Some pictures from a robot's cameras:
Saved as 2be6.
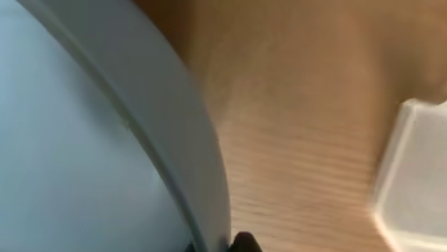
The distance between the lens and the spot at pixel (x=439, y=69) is 0.20 metres.
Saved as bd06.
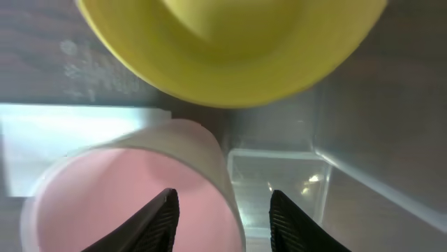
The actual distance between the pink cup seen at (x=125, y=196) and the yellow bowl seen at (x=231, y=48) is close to 0.11 metres.
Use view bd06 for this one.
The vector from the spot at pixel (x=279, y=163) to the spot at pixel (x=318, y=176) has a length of 0.03 metres.
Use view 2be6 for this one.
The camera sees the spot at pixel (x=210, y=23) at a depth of 0.18 metres.
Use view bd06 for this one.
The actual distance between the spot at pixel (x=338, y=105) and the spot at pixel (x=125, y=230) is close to 0.15 metres.
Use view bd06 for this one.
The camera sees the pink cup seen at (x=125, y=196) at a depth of 0.14 metres.
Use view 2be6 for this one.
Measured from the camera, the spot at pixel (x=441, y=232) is 0.23 metres away.
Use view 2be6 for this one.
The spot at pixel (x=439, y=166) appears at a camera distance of 0.21 metres.
